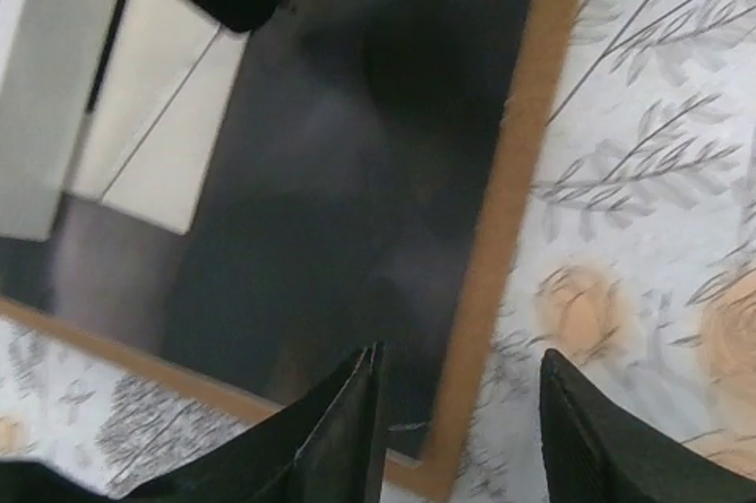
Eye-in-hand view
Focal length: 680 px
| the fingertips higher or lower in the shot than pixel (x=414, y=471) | Higher. |
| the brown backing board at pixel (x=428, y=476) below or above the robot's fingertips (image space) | Below. |
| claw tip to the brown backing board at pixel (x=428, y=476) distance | 3.3 centimeters. |
